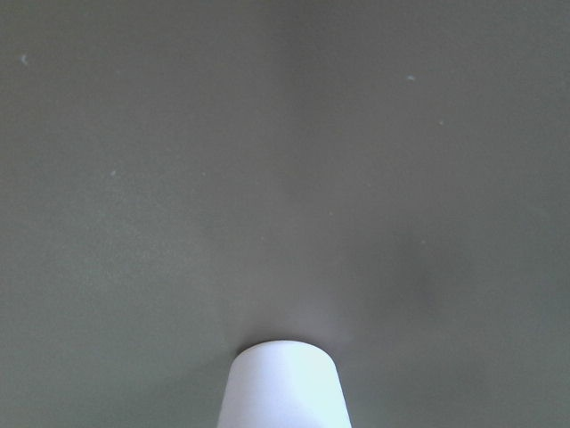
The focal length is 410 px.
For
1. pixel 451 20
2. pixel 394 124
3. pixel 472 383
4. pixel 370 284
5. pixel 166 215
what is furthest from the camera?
pixel 472 383

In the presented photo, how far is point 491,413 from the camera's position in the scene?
0.276 m

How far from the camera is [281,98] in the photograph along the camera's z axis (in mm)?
128

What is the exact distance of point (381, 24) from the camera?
115 mm

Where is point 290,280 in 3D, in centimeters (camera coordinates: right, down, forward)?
(0.2, 2.8, 18.5)

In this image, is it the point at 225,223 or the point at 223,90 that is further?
the point at 225,223

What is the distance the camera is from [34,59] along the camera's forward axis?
0.119 meters

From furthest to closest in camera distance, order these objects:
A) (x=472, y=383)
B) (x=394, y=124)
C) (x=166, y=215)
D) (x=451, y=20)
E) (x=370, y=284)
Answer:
(x=472, y=383) → (x=370, y=284) → (x=166, y=215) → (x=394, y=124) → (x=451, y=20)

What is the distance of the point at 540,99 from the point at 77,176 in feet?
0.511

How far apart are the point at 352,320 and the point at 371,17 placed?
0.140 meters

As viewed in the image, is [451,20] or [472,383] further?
[472,383]

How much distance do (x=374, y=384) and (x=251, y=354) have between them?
0.083m

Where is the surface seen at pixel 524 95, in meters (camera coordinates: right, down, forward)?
(0.074, -0.037, 0.129)

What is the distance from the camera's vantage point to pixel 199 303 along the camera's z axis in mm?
195

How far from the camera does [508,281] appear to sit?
18.6 centimetres

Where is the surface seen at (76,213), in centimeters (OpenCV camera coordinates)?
(-8.0, -0.1, 15.8)

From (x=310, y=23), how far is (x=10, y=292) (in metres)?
0.174

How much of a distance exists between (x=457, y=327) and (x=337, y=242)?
9.0 cm

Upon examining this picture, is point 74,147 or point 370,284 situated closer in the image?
point 74,147

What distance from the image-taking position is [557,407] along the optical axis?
272 millimetres

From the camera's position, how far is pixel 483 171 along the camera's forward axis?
0.483ft

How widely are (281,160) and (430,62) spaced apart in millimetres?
55

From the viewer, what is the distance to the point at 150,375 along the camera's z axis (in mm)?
237
